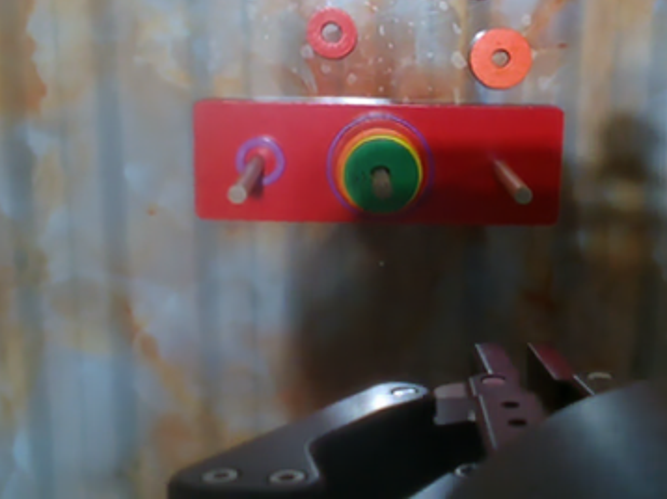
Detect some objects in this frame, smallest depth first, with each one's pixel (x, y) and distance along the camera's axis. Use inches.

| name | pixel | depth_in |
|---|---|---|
| green ring | [392, 153] | 14.8 |
| red ring | [347, 43] | 16.0 |
| orange ring | [490, 41] | 16.0 |
| red peg board | [462, 142] | 16.2 |

